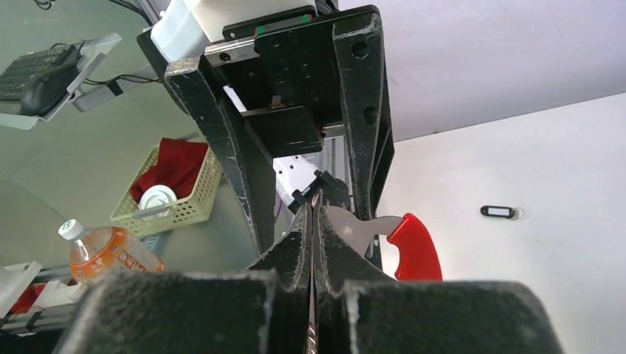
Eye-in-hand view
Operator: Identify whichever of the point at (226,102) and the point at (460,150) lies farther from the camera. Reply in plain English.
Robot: The point at (460,150) is further.
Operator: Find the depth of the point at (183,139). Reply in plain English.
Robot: It's 0.914 meters away.
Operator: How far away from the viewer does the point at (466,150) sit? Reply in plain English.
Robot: Close to 0.632 meters.
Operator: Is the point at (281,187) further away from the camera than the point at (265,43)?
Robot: Yes
